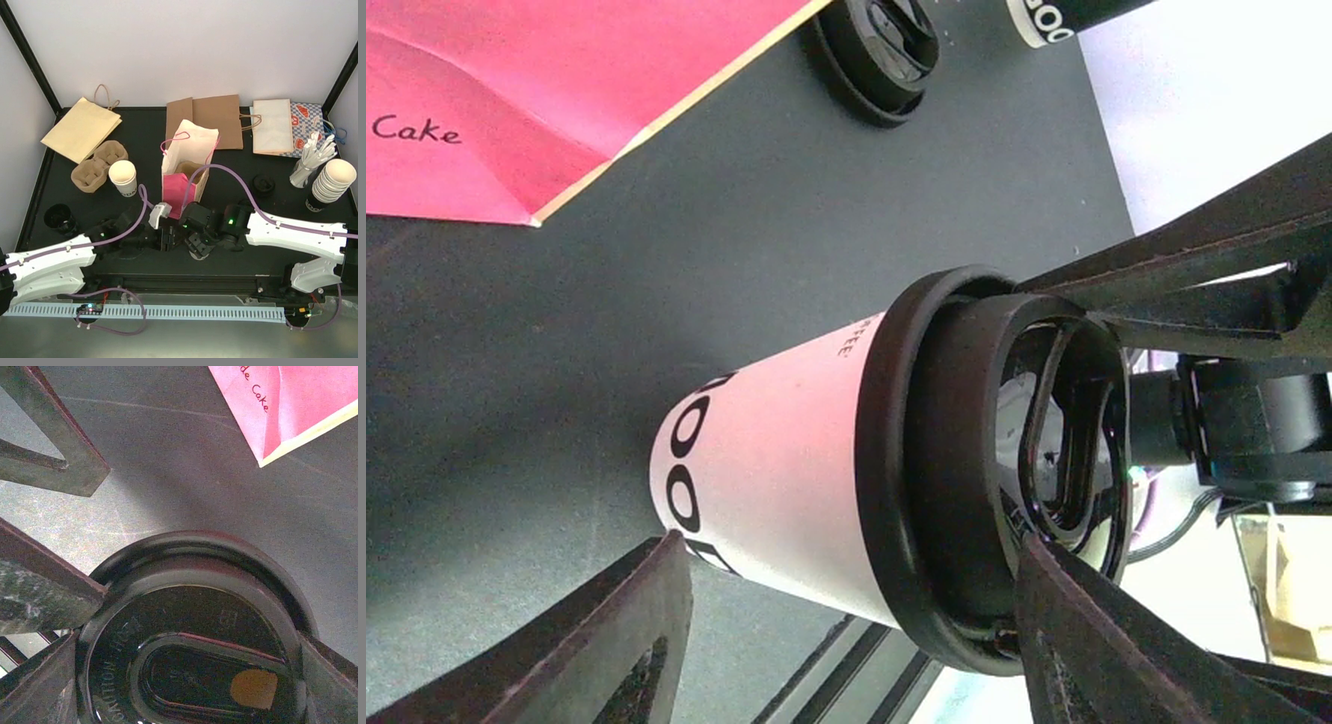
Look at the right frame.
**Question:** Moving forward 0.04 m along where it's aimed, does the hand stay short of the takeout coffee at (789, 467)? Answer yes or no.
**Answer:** no

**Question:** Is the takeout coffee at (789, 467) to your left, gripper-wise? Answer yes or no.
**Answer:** yes

